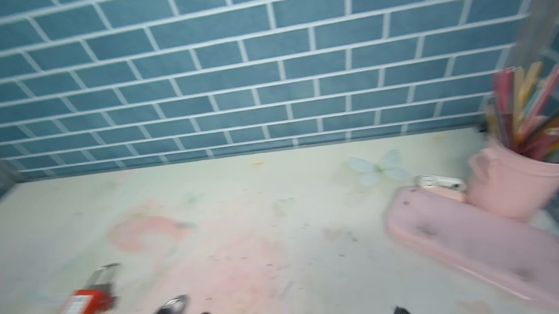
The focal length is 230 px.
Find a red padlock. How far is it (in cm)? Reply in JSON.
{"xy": [90, 302], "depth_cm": 33.7}
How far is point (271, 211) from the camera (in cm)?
42.2
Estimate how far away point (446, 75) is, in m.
0.448
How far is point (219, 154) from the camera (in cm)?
59.0
